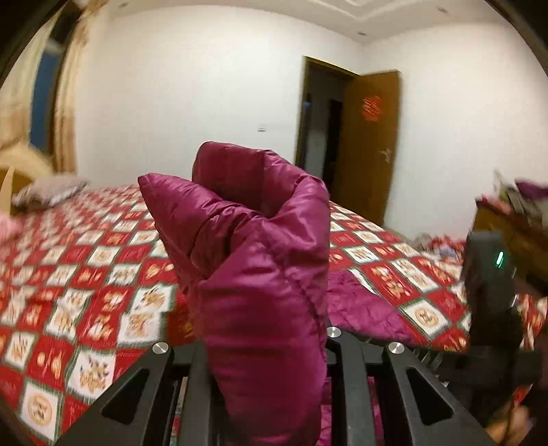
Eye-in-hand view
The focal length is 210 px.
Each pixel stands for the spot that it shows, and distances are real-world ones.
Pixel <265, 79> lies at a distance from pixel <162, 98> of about 1.07 m.
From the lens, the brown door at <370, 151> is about 2.18 m away.
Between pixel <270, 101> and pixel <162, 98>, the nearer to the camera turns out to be pixel <162, 98>.
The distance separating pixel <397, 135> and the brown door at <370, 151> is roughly 0.43 m.
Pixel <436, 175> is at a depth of 1.47 m.
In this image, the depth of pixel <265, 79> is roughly 1.78 m.
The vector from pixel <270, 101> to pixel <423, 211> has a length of 1.91 m.
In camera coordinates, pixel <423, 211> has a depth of 1.68 m.
